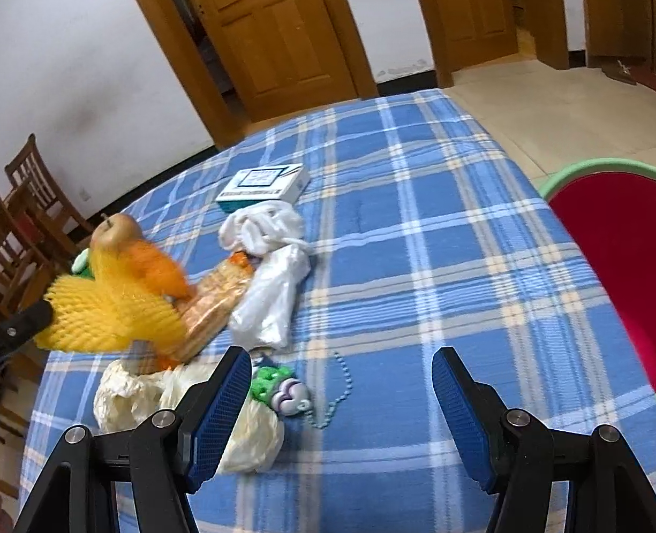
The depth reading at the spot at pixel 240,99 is 215.0 centimetres.
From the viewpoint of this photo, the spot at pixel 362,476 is 13.6 centimetres away.
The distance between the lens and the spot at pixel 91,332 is 15.9 centimetres.
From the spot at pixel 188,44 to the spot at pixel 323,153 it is 177.7 centimetres.
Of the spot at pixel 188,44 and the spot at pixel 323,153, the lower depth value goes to the spot at pixel 323,153.
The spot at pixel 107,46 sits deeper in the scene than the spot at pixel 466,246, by 101.6 centimetres.
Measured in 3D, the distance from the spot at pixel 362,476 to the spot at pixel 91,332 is 17.2 centimetres.
